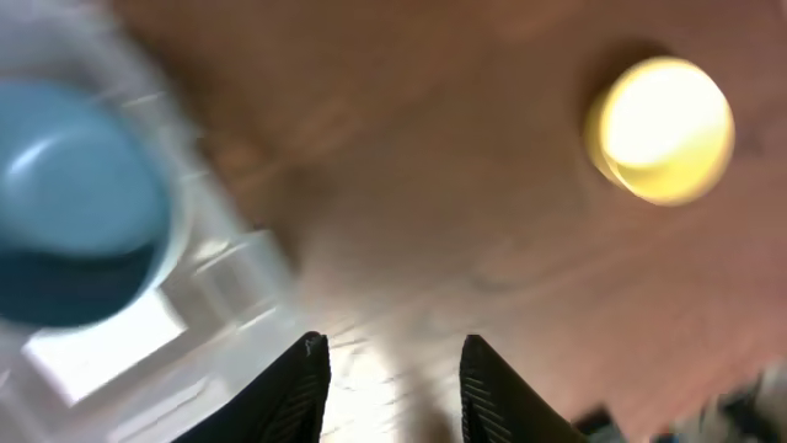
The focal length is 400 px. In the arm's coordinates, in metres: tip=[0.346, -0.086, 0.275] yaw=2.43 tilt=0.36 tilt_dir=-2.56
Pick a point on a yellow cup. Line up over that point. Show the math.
Yellow cup: at (659, 129)
Spot straight below the gripper: (359, 232)
Gap right in the picture ≈ 0.293 m
Gap up in the picture ≈ 0.102 m
Picture right, in the arm's axes = (cos(yaw), sin(yaw)) = (cos(2.43), sin(2.43)) = (-0.757, 0.653)
Picture up, in the arm's axes = (-sin(yaw), cos(yaw)) = (-0.653, -0.757)
Move = gap right × picture right + gap up × picture up = 0.293 × (-0.757, 0.653) + 0.102 × (-0.653, -0.757) = (-0.288, 0.114) m
Target = tip + move = (0.346, -0.086) + (-0.288, 0.114) = (0.058, 0.028) m
Length of the move = √((-0.288)² + 0.114²) = 0.310 m
Lined up already (within 0.02 m)? 0.310 ≥ 0.02, so no
